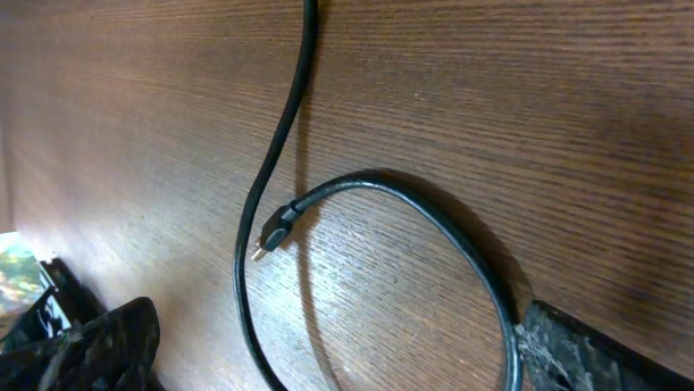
<question>Could you estimate how far the spot at pixel (495, 83) is from the camera (inches)?</question>
<answer>4.4</answer>
<question>Which is closest to the camera between the spot at pixel (279, 169) and the spot at pixel (617, 18)?</question>
<answer>spot at pixel (617, 18)</answer>
<question>Guess how far the spot at pixel (49, 47) is from the lens. (in inches)</question>
<answer>16.7</answer>
<question>Estimate the distance that separates the spot at pixel (450, 267) and the spot at pixel (495, 83). (in inches)</question>
<answer>2.5</answer>
